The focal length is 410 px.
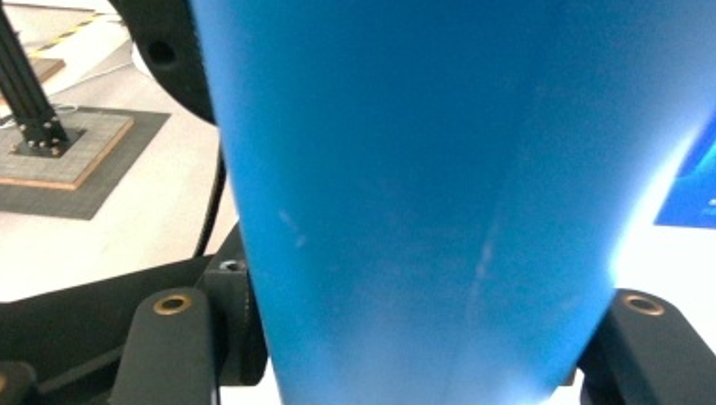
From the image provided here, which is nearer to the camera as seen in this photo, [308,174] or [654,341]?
[308,174]

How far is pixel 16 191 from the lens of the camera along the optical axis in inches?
48.17

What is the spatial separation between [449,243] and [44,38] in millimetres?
2809

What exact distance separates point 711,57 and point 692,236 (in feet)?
1.14

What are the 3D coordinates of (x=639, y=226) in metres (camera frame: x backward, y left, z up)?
(-0.050, -0.033, -0.003)

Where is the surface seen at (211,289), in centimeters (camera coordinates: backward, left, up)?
(-8.1, 2.9, -1.7)

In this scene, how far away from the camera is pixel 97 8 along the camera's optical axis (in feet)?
8.27

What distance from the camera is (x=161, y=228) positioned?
3.709 feet

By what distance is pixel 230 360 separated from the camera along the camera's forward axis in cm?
7.6

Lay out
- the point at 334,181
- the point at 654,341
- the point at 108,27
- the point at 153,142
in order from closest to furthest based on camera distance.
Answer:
the point at 334,181, the point at 654,341, the point at 153,142, the point at 108,27

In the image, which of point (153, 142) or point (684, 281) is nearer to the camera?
point (684, 281)

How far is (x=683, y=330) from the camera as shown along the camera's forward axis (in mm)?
70

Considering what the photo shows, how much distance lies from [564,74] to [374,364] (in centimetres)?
4.5

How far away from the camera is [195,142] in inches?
57.62

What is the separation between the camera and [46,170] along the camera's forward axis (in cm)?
127.9

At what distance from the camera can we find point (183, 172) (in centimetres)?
133.2

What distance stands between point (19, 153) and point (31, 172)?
136mm

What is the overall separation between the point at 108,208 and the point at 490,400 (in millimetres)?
1358

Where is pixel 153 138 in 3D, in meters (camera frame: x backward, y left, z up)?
(-1.465, 0.746, 0.234)

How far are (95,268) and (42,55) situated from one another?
1580mm

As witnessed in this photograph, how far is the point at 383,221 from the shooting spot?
0.04 metres

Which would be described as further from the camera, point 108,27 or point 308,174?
point 108,27

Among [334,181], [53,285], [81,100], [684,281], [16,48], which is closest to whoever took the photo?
[334,181]
